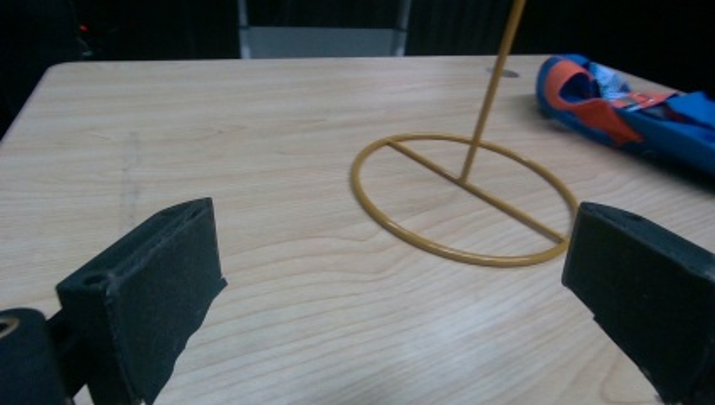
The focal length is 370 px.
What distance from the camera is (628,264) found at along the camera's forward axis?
0.241 feet

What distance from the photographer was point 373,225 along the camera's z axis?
0.719 feet

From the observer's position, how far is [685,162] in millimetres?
309

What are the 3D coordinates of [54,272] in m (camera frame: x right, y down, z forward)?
(-0.140, 0.032, 0.168)

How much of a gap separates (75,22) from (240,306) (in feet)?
4.318

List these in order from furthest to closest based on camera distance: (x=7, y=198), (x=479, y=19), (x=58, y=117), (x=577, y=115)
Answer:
1. (x=479, y=19)
2. (x=577, y=115)
3. (x=58, y=117)
4. (x=7, y=198)

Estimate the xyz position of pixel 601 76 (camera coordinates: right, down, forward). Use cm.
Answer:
(27.9, -14.5, 41.6)

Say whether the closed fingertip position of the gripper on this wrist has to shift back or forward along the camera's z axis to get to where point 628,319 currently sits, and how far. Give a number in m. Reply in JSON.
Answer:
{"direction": "back", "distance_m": 0.040}

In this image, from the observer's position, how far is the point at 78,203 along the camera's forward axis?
0.209 meters

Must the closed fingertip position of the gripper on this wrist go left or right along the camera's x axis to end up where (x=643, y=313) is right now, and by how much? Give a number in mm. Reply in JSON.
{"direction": "right", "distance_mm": 46}

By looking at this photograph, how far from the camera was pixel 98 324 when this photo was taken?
5.5 centimetres

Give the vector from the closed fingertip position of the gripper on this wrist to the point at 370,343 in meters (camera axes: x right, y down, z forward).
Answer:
(-0.004, 0.052, 0.041)

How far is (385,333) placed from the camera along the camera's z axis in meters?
0.160

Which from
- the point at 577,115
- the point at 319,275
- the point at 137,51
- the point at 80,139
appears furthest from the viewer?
the point at 137,51

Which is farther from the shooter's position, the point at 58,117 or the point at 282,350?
the point at 58,117

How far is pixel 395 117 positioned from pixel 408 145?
2.37 inches

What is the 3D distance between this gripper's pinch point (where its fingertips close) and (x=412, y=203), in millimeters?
130

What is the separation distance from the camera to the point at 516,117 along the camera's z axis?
0.394m

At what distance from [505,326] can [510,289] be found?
0.025 m

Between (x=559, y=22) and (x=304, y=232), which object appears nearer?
(x=304, y=232)

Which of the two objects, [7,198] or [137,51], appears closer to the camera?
[7,198]

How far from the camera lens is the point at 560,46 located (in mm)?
1396

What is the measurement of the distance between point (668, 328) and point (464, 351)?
0.100 meters

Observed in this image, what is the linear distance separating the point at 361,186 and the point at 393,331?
0.114m

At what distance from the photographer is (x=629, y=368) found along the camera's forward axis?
157 millimetres

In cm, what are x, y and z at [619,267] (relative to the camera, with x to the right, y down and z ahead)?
(5.5, 1.3, 7.6)

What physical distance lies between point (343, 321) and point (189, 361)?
0.063 m
